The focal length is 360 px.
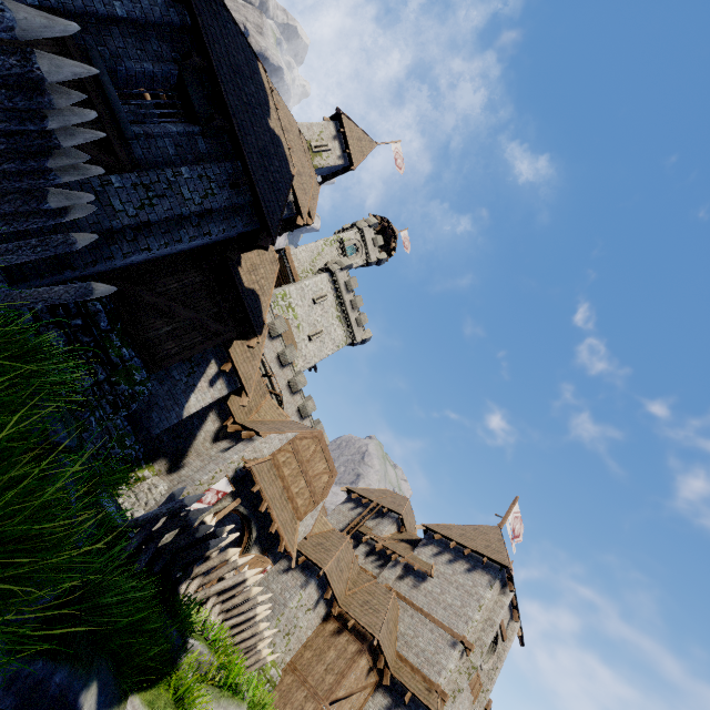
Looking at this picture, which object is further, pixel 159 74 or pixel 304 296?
pixel 304 296

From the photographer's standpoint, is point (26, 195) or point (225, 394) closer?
point (26, 195)

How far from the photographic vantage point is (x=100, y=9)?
6953 mm

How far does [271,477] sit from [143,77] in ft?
50.0

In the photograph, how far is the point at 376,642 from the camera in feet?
60.0

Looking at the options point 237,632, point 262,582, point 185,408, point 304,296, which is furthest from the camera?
point 304,296

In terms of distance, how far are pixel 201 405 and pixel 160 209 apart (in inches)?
359

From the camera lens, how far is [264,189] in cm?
965

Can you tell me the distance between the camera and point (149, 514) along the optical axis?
26.3ft

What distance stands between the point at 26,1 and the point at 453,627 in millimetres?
29378

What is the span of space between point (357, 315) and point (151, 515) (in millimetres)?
41255

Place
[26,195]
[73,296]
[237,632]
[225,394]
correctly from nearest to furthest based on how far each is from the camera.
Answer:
[26,195] → [73,296] → [237,632] → [225,394]

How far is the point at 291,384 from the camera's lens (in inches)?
1377

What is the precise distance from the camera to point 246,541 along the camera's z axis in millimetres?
17062

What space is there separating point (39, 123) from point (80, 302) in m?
7.02

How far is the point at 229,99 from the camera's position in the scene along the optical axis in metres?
8.66

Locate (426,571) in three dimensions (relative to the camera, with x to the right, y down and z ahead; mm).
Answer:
(4951, 15006, 24562)

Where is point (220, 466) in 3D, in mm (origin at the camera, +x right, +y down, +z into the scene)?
(-5974, 4942, 15734)

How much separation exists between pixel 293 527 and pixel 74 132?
18.4 metres

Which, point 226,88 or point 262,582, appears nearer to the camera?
point 226,88

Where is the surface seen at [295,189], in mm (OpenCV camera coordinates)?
(-2842, -7942, 17000)

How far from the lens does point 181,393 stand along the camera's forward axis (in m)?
14.3

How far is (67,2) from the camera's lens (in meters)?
6.61
